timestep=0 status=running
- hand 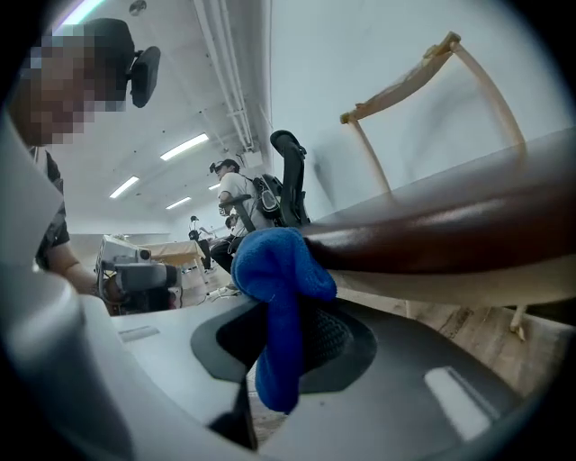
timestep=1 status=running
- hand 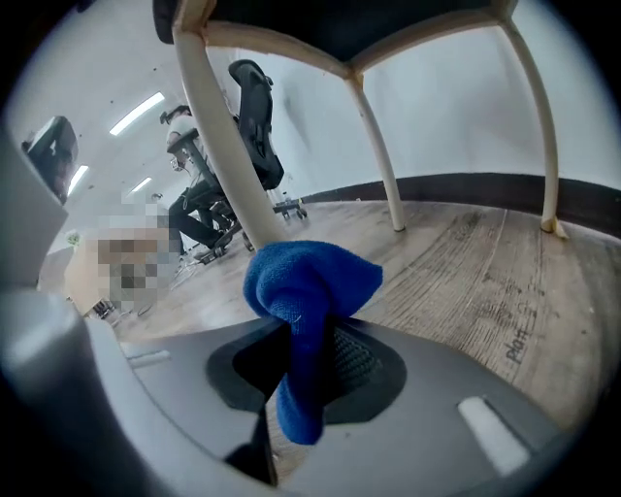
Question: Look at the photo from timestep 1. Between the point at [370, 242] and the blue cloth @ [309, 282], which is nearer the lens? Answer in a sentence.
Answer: Measured from the camera, the closer of the blue cloth @ [309, 282] and the point at [370, 242] is the blue cloth @ [309, 282].

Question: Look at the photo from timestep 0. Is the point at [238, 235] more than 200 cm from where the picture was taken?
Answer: nope

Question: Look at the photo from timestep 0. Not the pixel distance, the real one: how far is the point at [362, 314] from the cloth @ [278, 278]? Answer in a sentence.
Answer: Measured in 3D, the distance from the point at [362, 314] to the cloth @ [278, 278] is 5.9 cm.

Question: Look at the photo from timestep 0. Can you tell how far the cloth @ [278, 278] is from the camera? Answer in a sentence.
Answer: The distance from the camera to the cloth @ [278, 278] is 9.3 cm.

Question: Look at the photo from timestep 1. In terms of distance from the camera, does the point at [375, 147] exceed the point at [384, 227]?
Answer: nope

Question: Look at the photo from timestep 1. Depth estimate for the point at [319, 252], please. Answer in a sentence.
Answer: From the lens, the point at [319, 252] is about 9.1 cm away.

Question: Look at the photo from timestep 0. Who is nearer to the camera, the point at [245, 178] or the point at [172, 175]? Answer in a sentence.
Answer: Out of the point at [245, 178] and the point at [172, 175], closest to the camera is the point at [245, 178].

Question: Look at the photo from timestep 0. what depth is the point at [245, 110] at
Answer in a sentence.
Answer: The distance from the camera to the point at [245, 110] is 203.5 cm.

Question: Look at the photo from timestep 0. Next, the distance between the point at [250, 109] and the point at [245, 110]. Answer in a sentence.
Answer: The estimated distance from the point at [245, 110] to the point at [250, 109] is 78.5 cm.

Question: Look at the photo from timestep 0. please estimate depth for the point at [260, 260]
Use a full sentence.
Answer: The camera's distance to the point at [260, 260] comes out to 9.2 cm.

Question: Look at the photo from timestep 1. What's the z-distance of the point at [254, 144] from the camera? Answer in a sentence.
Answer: Measured from the camera, the point at [254, 144] is 70.8 cm away.

